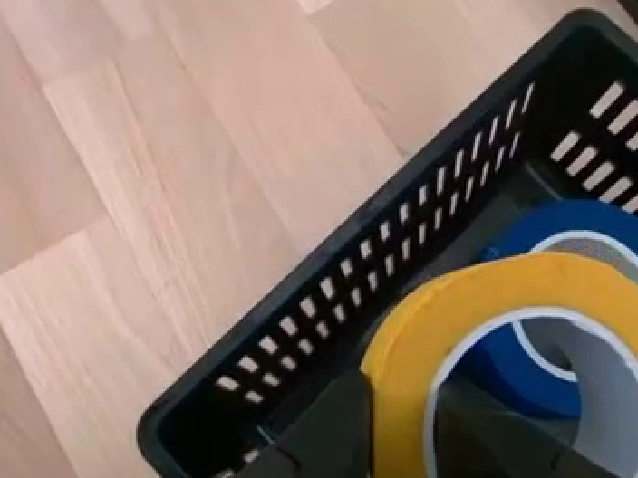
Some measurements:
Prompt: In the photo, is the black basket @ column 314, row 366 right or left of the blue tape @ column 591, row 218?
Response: left

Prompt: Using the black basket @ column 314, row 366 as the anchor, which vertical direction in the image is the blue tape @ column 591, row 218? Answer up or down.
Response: up

